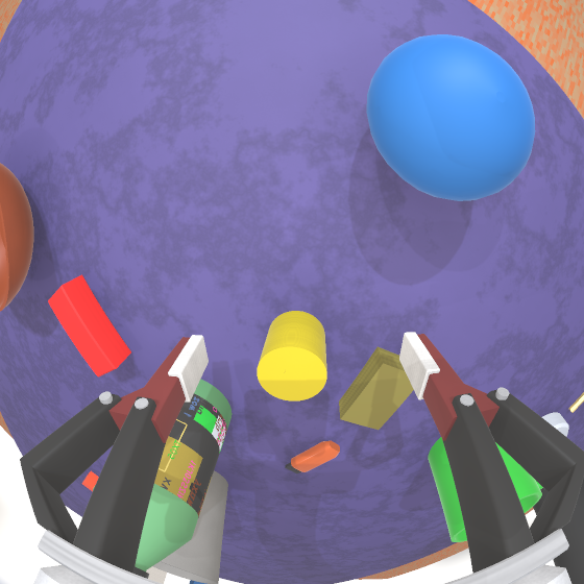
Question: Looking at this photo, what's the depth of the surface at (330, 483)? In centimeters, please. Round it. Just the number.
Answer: 21

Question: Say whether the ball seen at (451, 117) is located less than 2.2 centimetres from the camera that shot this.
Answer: no

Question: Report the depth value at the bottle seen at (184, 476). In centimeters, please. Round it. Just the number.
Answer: 11

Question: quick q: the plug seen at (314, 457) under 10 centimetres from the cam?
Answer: no

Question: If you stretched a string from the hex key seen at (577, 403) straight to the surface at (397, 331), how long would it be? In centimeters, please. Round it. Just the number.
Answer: 26

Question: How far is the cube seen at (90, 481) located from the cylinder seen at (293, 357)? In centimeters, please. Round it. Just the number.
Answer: 43

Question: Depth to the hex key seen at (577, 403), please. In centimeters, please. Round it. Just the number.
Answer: 16

